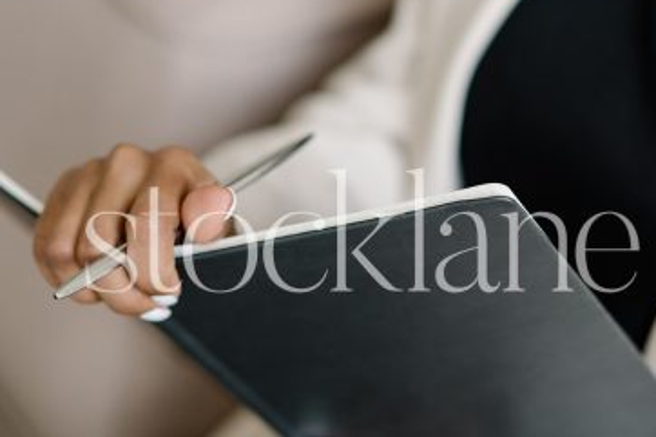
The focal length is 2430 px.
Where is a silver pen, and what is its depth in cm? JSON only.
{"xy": [234, 187], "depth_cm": 98.2}
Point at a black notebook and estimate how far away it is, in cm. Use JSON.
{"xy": [430, 341], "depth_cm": 99.4}
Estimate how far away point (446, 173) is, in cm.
122.3
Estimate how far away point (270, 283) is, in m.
0.96
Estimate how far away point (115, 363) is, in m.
1.27
